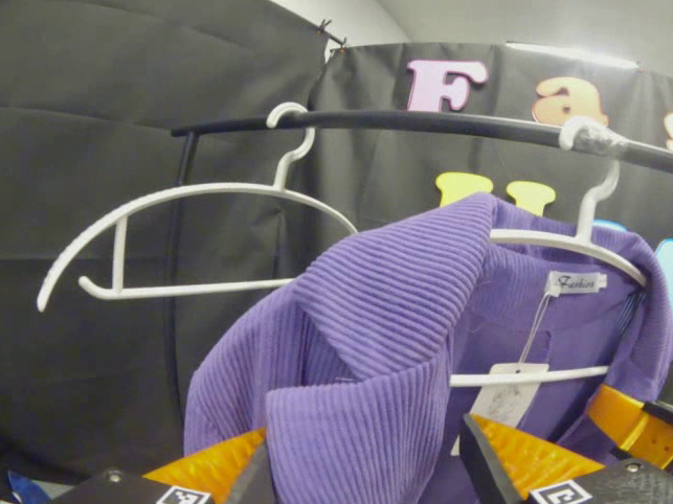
dist the spot at pixel (202, 214) to the black rail at (427, 126) ... 82.5 centimetres
the black rail at (427, 126)/the purple ribbed garment at (365, 366) farther from lens ... The black rail
the spot at pixel (175, 123) z-depth ... 79.5 centimetres
depth difference (the spot at pixel (271, 160) farther than the spot at pixel (135, 142)) ... 33.3 centimetres
how much farther the spot at pixel (202, 214) is than the spot at pixel (141, 123) ... 19.4 centimetres
direct distance the spot at pixel (271, 160)–the purple ribbed garment at (365, 366) ... 103.5 centimetres
the spot at pixel (303, 42) z distance from camera ... 104.6 centimetres
the spot at pixel (224, 160) depth ... 93.7 centimetres
